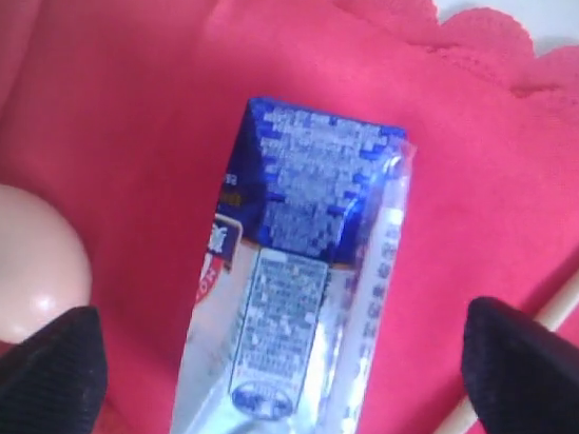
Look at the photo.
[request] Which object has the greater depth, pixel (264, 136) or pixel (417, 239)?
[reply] Pixel (417, 239)
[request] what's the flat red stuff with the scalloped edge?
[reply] it looks like a piece of red cloth that the other things are lying on.
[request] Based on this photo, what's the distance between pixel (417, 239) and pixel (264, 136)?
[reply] 70 mm
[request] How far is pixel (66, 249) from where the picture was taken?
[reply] 168 mm
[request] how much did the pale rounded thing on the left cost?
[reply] i can't tell its price from a photo.
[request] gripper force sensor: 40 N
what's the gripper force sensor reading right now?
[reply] it's reading 40 N.
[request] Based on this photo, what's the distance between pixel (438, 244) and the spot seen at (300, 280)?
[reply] 64 mm
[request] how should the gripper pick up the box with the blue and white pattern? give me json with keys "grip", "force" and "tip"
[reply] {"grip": "pinch it across its two long sides", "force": "light to moderate", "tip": "close slowly so the box doesn't get crushed"}
